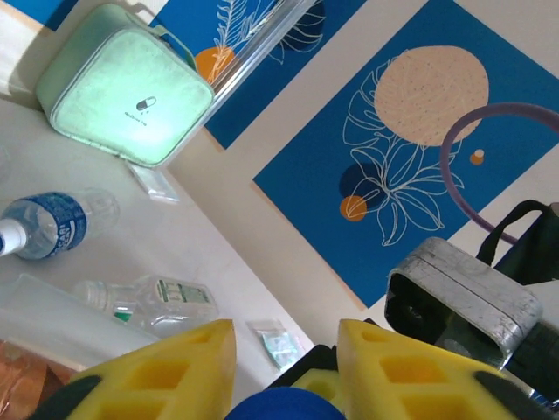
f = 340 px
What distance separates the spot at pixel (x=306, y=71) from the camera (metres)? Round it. 0.85 m
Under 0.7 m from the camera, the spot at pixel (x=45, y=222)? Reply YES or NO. YES
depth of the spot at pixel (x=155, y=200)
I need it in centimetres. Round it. 67 cm
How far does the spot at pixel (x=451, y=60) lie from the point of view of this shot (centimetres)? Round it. 75 cm
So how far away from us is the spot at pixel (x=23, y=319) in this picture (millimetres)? 242 mm
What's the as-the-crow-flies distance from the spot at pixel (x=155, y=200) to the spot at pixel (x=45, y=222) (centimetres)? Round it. 34 cm
